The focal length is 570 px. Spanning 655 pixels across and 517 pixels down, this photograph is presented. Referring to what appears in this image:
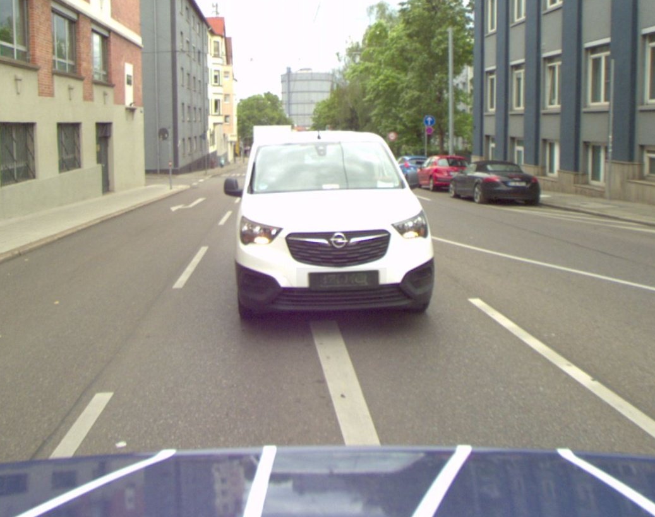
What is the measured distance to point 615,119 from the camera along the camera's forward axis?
1749 centimetres

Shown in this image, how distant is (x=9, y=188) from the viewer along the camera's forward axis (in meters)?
13.6

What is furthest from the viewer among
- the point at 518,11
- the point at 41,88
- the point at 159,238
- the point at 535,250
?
the point at 518,11

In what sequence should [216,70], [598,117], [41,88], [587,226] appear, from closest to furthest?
[587,226]
[41,88]
[598,117]
[216,70]

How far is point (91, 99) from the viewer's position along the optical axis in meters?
19.3

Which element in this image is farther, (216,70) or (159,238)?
(216,70)

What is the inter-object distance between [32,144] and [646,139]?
17.1 meters

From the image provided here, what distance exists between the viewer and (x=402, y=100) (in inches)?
1852

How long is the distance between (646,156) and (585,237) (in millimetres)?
6973

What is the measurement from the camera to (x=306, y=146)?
6367 mm

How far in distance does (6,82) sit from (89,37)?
6.95m

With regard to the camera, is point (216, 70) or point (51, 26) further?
point (216, 70)

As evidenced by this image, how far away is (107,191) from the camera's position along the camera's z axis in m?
22.3

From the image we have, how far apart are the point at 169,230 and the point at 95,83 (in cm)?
990

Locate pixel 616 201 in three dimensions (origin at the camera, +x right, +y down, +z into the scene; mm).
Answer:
(8493, -1854, 18129)

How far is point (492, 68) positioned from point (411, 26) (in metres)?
20.2

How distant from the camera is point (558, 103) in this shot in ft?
71.1

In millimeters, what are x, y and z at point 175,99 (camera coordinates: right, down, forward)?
(-10738, -11068, 37948)

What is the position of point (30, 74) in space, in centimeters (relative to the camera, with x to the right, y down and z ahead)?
(-800, -485, 1405)

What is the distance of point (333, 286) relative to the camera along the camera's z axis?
4.88 metres

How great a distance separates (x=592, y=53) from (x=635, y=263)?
1271 cm

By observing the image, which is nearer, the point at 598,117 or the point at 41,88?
the point at 41,88

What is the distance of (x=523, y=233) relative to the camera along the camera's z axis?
12.3 m
